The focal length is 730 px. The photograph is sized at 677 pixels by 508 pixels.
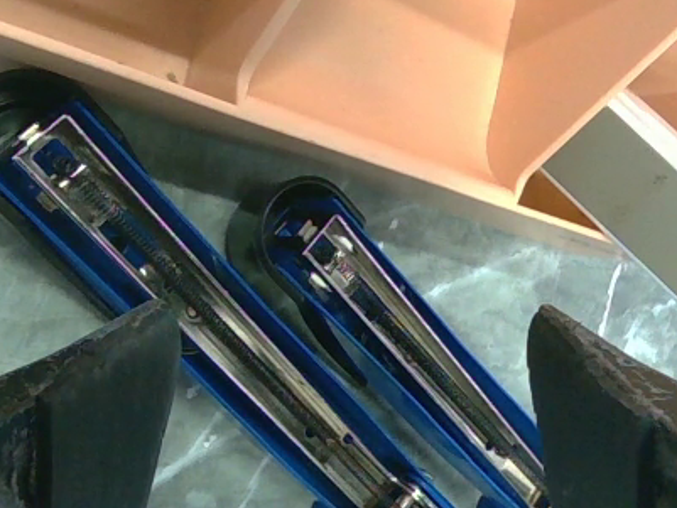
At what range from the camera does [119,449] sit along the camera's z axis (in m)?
0.118

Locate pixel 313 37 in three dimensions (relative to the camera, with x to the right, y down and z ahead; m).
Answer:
(-0.006, -0.050, 0.167)

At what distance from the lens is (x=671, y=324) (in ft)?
0.975

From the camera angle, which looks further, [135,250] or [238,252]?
[238,252]

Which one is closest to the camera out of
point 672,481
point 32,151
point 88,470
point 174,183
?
point 672,481

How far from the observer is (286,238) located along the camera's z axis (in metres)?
0.184

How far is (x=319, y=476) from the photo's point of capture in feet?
0.610

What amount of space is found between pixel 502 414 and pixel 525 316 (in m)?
0.044

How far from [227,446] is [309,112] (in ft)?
0.299

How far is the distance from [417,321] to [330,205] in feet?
0.136

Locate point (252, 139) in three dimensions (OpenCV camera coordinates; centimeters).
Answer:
(-2.1, -2.8, 17.8)

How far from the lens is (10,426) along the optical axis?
0.086 meters

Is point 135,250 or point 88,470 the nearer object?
point 88,470

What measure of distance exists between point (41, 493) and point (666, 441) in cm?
7.4

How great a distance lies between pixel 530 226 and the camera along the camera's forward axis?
0.700 ft

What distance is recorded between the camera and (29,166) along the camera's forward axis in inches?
5.93

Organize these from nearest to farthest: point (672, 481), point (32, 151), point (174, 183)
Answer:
point (672, 481) < point (32, 151) < point (174, 183)

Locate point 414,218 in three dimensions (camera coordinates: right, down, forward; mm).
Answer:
(23, -11, 221)

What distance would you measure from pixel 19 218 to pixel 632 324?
22.6cm

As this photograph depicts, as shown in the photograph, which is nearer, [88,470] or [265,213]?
[88,470]

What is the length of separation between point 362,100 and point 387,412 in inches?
3.71

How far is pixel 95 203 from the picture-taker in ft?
0.512

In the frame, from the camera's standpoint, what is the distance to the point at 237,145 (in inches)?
7.37
